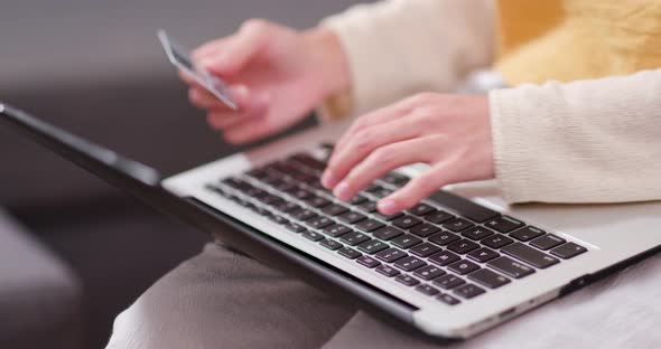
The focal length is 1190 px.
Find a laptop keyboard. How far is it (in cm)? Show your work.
Pixel: (402, 241)
Opposite edges: (211, 184), (584, 251)
Apparent size = sqrt((584 - 211)**2 + (251 - 184)**2) = 379 px
Real size ~ 21.1 cm
Distance from the camera = focal length * real size / apparent size = 1190 * 21.1 / 379 = 66.3 cm
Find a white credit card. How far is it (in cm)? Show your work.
Pixel: (196, 69)
Opposite edges: (158, 35), (238, 109)
Apparent size = sqrt((238 - 158)**2 + (109 - 35)**2) = 109 px
Real size ~ 7.3 cm
Distance from the camera = focal length * real size / apparent size = 1190 * 7.3 / 109 = 79.7 cm
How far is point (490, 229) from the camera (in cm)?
65.5
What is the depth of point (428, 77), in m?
0.933
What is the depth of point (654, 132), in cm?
66.9
